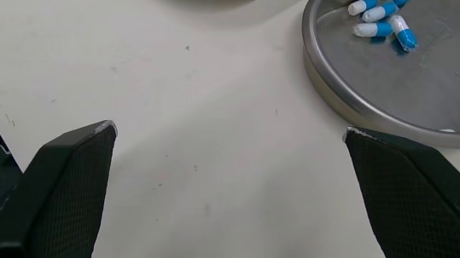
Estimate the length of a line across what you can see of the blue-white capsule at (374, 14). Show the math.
True size ≈ 2.2 cm
Edge pixels: (362, 19), (396, 6)
Size in the image = √((396 - 362)² + (19 - 6)²) = 36 px
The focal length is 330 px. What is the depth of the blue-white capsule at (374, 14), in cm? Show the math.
Distance = focal length · true size / size in the image = 330 · 2.2 / 36 = 20.2 cm
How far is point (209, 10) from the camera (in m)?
0.197
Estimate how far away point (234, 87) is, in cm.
17.6
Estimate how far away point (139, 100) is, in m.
0.169
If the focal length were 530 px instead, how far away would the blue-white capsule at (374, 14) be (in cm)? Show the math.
Distance = focal length · true size / size in the image = 530 · 2.2 / 36 = 32.4 cm
